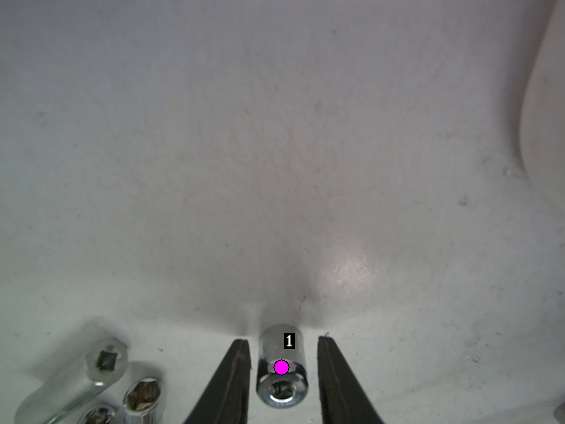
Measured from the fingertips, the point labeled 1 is 0.009 m away.
